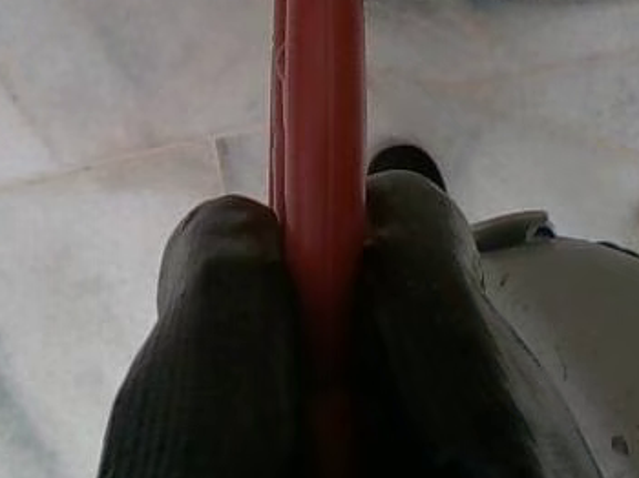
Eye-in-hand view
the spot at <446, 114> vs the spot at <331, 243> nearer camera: The spot at <331, 243>.
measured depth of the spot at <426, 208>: 8.0 cm.
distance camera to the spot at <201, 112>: 63.2 cm.
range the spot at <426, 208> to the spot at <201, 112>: 57.3 cm.
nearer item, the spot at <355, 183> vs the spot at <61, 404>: The spot at <355, 183>.
